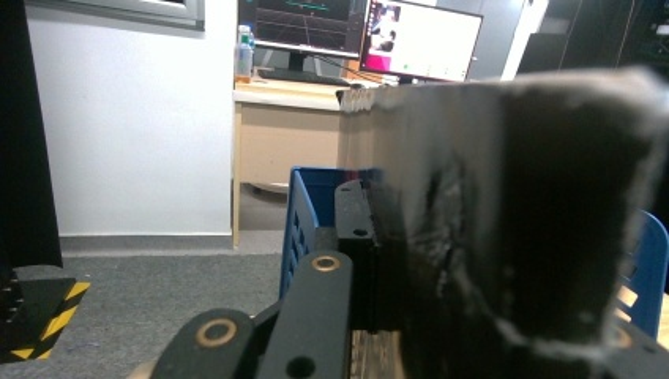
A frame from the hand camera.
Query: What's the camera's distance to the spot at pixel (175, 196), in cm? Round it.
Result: Approximately 141 cm.
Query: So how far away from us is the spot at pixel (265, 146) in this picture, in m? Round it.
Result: It's about 1.42 m away.
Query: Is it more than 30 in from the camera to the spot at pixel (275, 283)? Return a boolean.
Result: true
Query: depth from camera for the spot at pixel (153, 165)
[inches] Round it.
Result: About 52 in.
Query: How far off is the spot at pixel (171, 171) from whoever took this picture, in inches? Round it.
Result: It's roughly 53 in from the lens.
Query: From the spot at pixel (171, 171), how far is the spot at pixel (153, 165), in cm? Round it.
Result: 7 cm or so.
